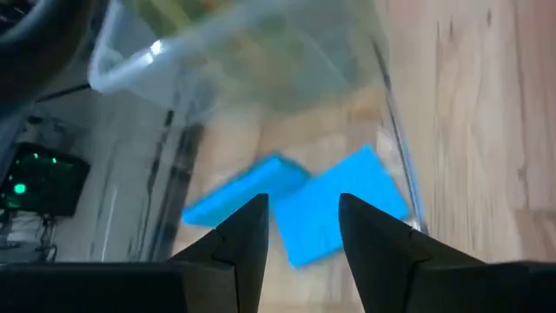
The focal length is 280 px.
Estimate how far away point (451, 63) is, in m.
0.23
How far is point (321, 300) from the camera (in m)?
0.21
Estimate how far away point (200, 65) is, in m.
0.23
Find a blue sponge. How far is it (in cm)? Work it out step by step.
Pixel: (306, 211)
Endpoints: (280, 232), (391, 178)
Apparent size = √((391 - 280)² + (232 - 178)²) = 123 px
Actual size ≈ 9.8 cm
Distance = focal length × actual size / apparent size = 280 × 9.8 / 123 = 22.3 cm
